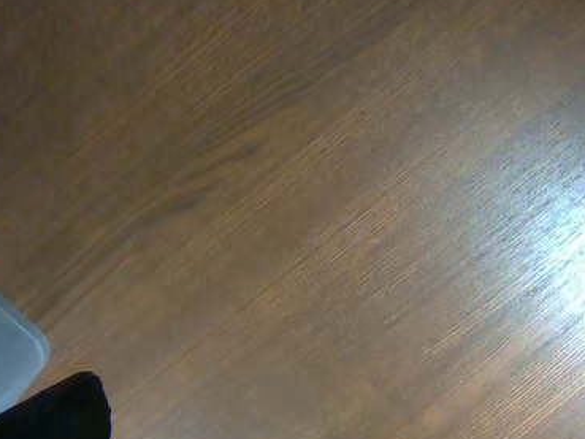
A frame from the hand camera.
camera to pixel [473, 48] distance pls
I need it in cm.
Roughly 31.4 centimetres.

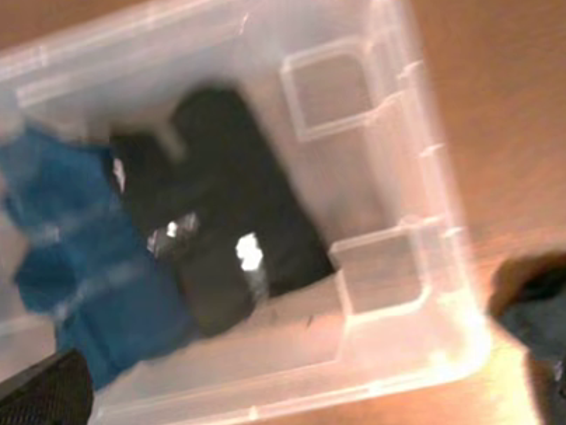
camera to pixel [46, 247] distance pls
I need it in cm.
Roughly 38.3 centimetres.

